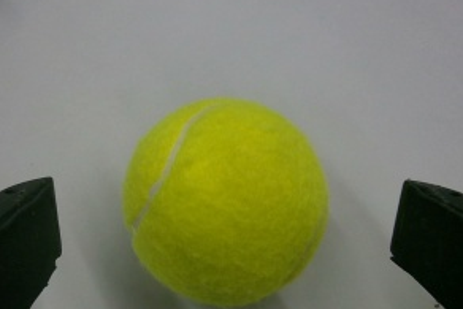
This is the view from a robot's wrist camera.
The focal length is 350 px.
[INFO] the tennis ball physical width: 57 mm
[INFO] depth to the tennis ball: 83 mm
